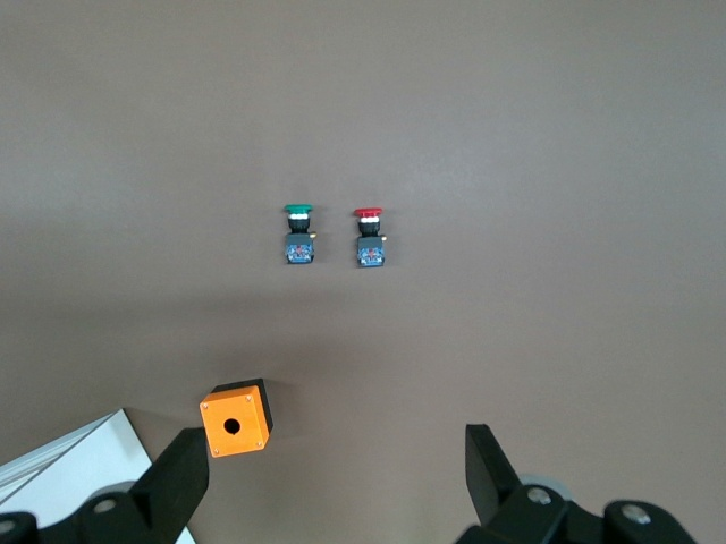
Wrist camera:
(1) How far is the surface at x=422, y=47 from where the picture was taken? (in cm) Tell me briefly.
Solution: From where the picture was taken, the surface at x=422, y=47 is about 58.2 centimetres away.
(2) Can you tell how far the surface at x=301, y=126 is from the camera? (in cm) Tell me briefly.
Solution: Seen from the camera, the surface at x=301, y=126 lies at a depth of 59.6 centimetres.
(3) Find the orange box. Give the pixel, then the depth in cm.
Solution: x=236, y=418, 58.0 centimetres
